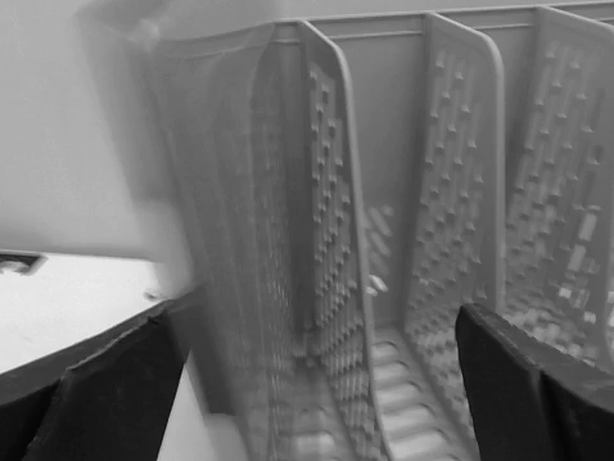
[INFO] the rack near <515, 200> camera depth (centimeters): 38.0
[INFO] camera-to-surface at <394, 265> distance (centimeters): 40.7
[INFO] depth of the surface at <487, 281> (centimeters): 28.7
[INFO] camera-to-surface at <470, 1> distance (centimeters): 38.5
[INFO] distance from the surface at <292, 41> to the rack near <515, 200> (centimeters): 20.8
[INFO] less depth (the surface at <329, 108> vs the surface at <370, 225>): surface at <329, 108>
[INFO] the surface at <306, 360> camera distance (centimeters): 42.0
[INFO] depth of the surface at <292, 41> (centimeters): 29.3
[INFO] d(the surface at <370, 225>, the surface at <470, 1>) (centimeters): 18.7
